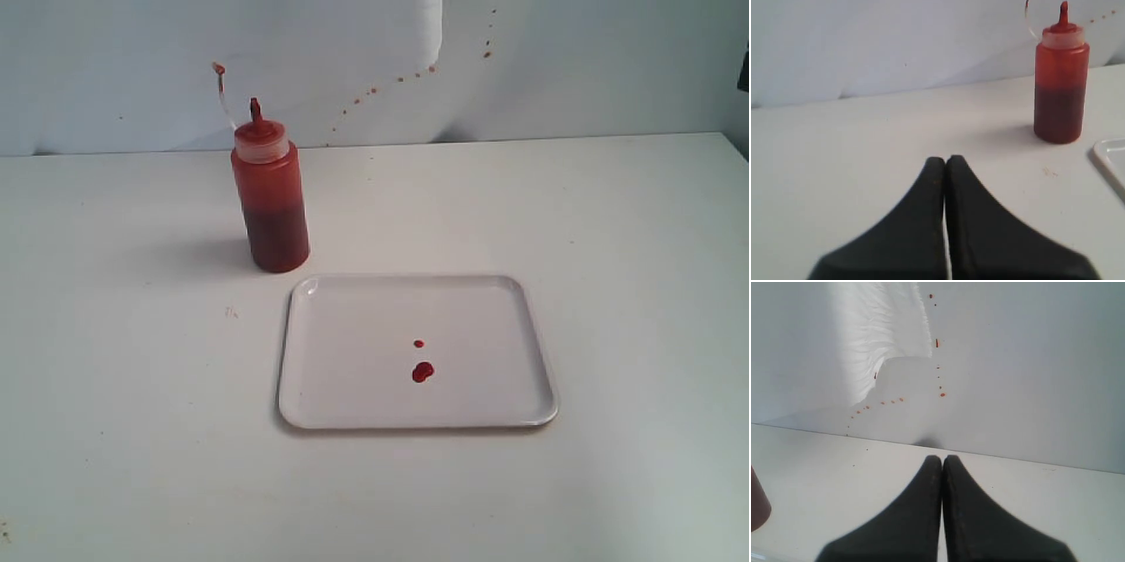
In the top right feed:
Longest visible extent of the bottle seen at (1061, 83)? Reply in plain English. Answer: Around 0.201m long.
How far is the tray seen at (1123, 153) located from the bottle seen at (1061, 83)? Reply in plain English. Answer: Around 0.130m, point to point.
